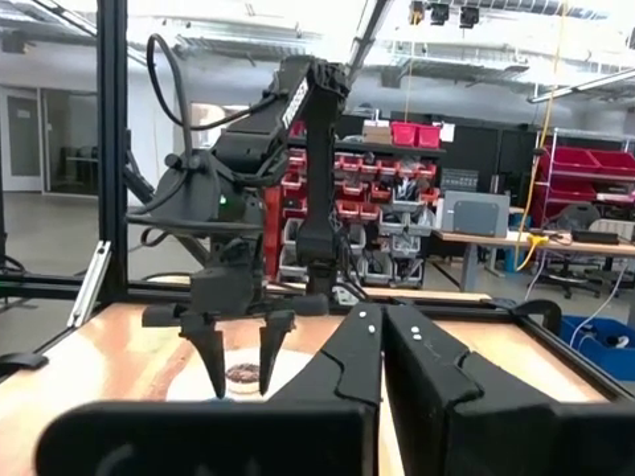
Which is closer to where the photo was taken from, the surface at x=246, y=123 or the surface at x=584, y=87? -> the surface at x=246, y=123
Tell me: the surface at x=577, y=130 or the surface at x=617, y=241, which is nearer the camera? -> the surface at x=617, y=241
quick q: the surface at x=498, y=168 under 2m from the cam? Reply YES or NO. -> NO
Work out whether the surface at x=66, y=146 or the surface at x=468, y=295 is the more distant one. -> the surface at x=66, y=146
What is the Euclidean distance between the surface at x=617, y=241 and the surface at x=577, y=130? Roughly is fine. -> 2.9m
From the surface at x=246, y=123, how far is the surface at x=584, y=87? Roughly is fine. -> 5.3m
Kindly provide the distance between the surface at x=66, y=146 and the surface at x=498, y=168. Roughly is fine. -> 4.4m
